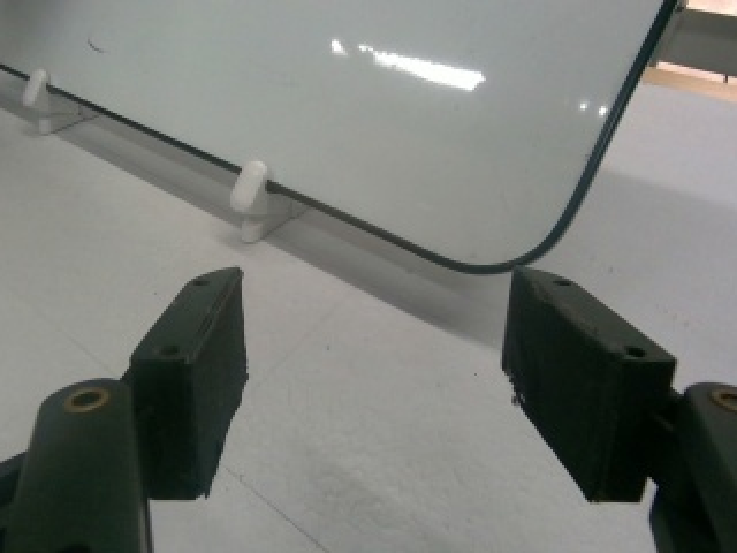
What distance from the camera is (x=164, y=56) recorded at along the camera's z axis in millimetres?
238

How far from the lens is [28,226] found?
0.734 ft

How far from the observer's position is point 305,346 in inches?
7.26

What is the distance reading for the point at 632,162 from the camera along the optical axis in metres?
0.29

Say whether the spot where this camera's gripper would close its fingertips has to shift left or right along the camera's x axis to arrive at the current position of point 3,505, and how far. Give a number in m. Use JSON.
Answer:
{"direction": "left", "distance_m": 0.044}

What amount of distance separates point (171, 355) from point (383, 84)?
0.509 ft

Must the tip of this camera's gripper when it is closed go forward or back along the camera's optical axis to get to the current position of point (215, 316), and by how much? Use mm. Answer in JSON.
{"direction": "back", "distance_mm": 34}

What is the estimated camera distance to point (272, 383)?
0.564 feet

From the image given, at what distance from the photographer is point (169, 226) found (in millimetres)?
229

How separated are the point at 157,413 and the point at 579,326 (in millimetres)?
64

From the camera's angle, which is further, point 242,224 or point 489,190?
point 242,224

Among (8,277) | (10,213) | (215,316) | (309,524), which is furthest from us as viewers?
(10,213)

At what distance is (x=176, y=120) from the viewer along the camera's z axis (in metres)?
0.23

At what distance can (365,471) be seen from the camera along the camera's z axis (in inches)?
5.99

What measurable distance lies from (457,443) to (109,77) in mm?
245

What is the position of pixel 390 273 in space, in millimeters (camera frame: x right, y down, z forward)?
(9, -1, 216)

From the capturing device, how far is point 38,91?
0.27 m

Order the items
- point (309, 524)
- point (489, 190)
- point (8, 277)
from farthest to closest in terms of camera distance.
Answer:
point (8, 277), point (489, 190), point (309, 524)

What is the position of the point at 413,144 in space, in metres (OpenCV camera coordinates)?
(0.016, -0.049, 0.188)

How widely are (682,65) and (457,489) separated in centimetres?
166.5

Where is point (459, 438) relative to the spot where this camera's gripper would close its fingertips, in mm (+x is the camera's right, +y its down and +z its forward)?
(28, 45, 49)

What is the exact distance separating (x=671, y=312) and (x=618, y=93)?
0.10m

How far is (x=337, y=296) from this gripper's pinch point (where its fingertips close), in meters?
0.09

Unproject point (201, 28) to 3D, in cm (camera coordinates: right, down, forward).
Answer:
(-7.9, -11.7, 23.0)

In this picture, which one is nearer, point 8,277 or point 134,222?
point 8,277

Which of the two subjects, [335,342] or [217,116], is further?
[217,116]

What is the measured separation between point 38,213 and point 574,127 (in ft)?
0.78
